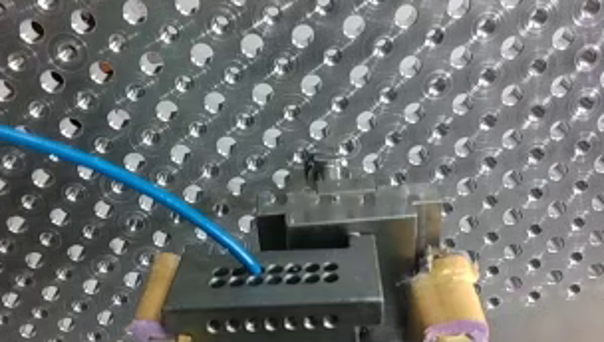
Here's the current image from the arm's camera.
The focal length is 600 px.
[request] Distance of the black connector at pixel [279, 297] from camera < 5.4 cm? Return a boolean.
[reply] false
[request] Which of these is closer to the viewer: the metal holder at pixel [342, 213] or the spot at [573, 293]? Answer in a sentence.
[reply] Of the metal holder at pixel [342, 213] and the spot at [573, 293], the lower depth value goes to the metal holder at pixel [342, 213].
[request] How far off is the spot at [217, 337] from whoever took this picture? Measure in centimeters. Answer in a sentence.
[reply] From the lens, the spot at [217, 337] is about 11.6 cm away.
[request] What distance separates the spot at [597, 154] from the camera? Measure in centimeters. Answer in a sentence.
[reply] Looking through the camera, the spot at [597, 154] is about 26.1 cm away.
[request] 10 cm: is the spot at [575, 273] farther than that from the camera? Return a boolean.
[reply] true
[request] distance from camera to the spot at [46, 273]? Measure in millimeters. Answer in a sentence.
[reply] Seen from the camera, the spot at [46, 273] lies at a depth of 279 mm.
